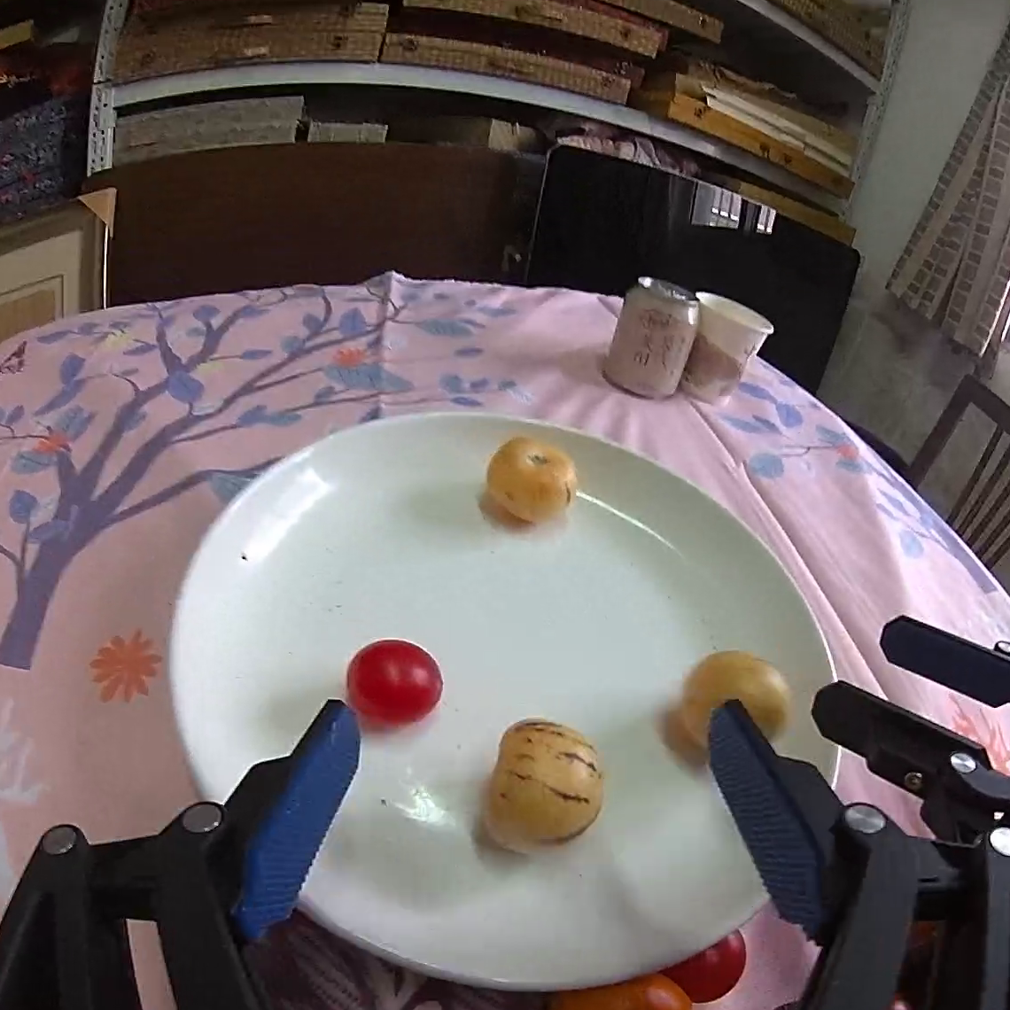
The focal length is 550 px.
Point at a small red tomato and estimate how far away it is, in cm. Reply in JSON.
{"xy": [393, 681], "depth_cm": 16.5}
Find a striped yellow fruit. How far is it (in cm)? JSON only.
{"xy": [545, 796], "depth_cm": 13.6}
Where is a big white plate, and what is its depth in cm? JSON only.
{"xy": [451, 552], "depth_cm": 24.6}
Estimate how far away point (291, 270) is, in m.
0.89
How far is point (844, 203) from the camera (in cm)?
119.2
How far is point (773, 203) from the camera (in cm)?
106.9
